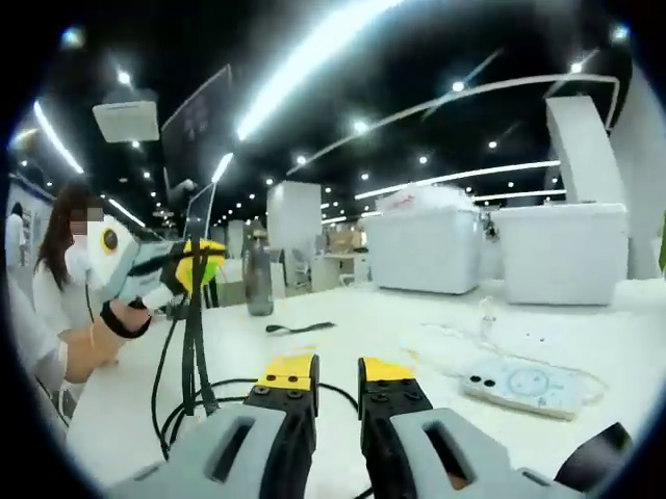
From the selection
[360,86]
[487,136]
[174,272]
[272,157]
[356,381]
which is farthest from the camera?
[272,157]

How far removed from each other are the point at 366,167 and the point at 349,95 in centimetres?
247.3

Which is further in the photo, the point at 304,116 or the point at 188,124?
the point at 304,116

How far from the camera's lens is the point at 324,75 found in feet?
6.82

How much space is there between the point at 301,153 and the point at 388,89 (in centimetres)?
230.8

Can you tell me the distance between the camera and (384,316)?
1.596 ft

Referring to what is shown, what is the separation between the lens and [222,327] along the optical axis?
40.5 cm

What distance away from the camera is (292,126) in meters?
3.19

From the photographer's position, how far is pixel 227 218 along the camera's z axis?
5113mm

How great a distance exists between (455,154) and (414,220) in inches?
169.55

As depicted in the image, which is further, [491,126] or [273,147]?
[273,147]

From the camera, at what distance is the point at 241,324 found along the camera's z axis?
44.0 cm

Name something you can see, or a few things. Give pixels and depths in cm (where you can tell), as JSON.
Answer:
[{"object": "person", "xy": [61, 244]}, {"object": "desk", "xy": [407, 316], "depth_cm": 47.3}, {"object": "dark bottle", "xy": [258, 287], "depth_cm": 50.6}, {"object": "white power strip", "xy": [528, 385]}, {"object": "thin dark strap", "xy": [300, 327], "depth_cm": 43.3}, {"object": "cable", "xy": [191, 347]}]

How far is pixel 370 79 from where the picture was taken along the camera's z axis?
7.041 ft

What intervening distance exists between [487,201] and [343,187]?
3.86m

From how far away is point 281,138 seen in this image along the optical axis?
3.53 m

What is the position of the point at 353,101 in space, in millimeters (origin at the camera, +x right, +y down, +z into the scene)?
(127, -2119, 2617)

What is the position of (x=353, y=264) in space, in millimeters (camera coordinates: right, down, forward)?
(147, 241, 3606)
